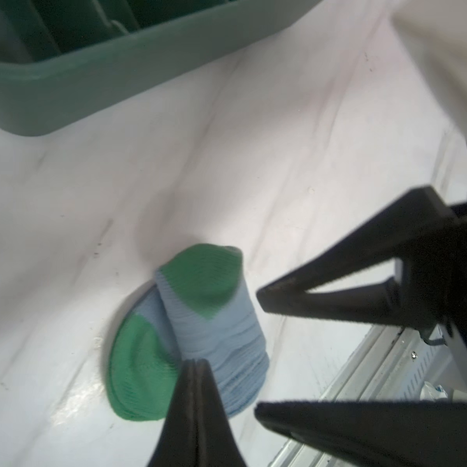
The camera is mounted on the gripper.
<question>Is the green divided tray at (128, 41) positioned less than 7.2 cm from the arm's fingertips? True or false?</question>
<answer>false</answer>
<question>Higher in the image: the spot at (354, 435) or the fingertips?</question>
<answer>the fingertips</answer>
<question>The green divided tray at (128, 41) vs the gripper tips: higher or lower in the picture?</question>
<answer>higher</answer>
